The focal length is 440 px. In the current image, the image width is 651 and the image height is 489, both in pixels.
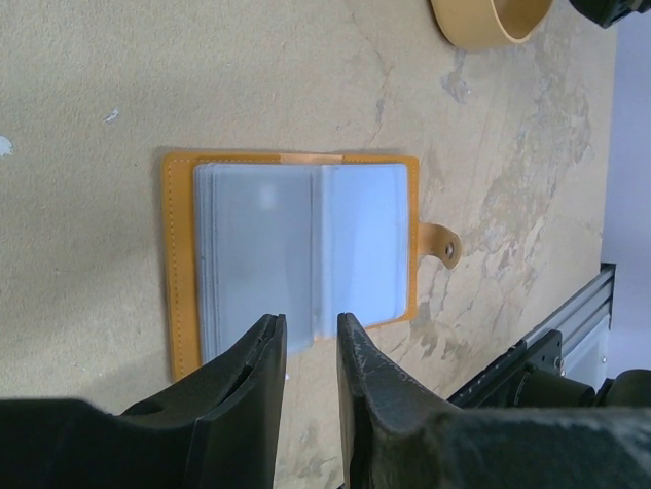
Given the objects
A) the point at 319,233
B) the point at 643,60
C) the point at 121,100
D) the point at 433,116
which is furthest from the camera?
the point at 643,60

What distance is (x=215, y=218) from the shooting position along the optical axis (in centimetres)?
18.8

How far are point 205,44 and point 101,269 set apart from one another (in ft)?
0.33

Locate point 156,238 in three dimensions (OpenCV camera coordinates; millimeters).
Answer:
(-70, -3, 184)

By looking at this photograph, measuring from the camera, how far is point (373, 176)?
9.74 inches

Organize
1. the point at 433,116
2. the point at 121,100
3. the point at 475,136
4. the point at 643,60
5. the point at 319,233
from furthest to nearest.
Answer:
the point at 643,60 → the point at 475,136 → the point at 433,116 → the point at 319,233 → the point at 121,100

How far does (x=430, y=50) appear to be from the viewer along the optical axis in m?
0.29

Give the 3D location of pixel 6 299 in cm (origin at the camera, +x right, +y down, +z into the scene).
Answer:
(-10.9, 1.9, 15.2)

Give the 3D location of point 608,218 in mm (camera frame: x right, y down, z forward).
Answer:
(386, -35, 592)

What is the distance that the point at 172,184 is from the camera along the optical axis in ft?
0.59

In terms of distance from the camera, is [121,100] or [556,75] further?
[556,75]

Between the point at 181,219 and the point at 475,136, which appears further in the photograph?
the point at 475,136

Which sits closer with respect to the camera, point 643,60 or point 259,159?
point 259,159

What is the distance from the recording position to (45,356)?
16.2 cm

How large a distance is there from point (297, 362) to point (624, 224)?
54.3cm

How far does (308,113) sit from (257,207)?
0.06 m

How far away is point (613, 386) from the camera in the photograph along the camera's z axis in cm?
36.4

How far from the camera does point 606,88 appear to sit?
1.688ft

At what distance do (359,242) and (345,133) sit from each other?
61mm

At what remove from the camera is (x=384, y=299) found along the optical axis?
263mm

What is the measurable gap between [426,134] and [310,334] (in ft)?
0.51

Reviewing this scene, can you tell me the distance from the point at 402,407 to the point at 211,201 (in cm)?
13.7

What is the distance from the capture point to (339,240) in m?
0.24
